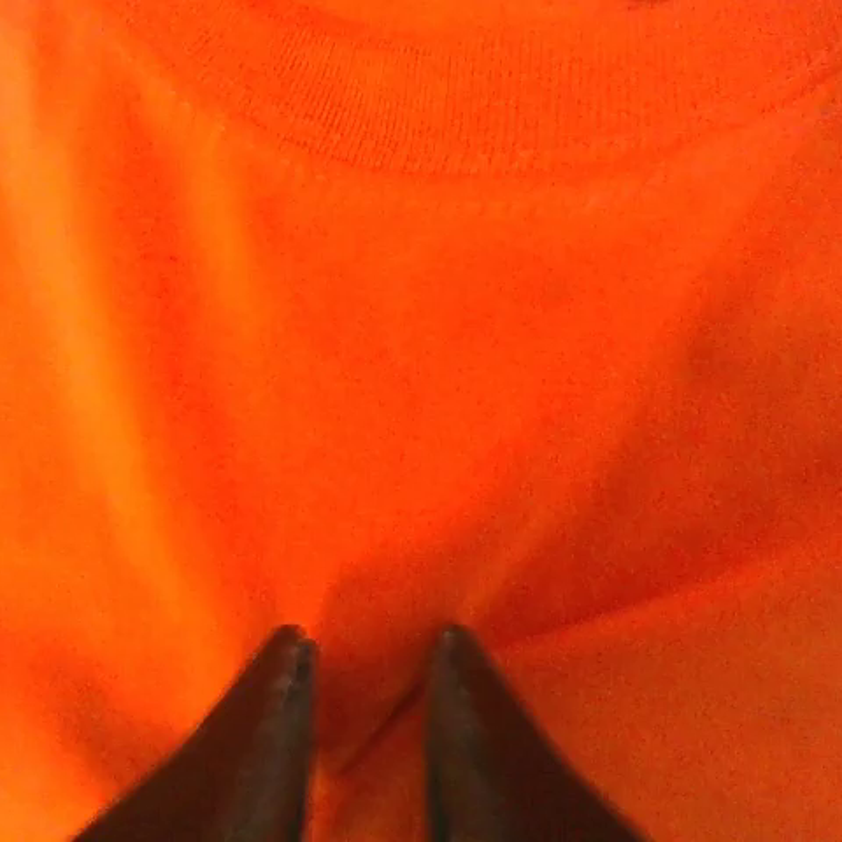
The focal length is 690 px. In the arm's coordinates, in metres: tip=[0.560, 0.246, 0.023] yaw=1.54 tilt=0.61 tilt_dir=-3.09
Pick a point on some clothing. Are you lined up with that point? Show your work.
Clothing: pixel (506, 351)
Where the gripper would land if it went straight down: (375, 651)
Gap right in the image ~ 0.020 m
Gap up in the image ~ 0.043 m
Image right, in the arm's axes = (cos(yaw), sin(yaw)) = (cos(1.54), sin(1.54)) = (0.031, 1.000)
Image up, in the arm's axes = (-sin(yaw), cos(yaw)) = (-1.000, 0.031)
Move = gap right * image right + gap up * image up = 0.020 * (0.031, 1.000) + 0.043 * (-1.000, 0.031) = (-0.042, 0.021) m
New position = tip + move = (0.560, 0.246) + (-0.042, 0.021) = (0.518, 0.267) m
Distance to move = sqrt((-0.042)**2 + 0.021**2) = 0.047 m
Lined up (within 0.02 m)? 0.047 >= 0.02, so no
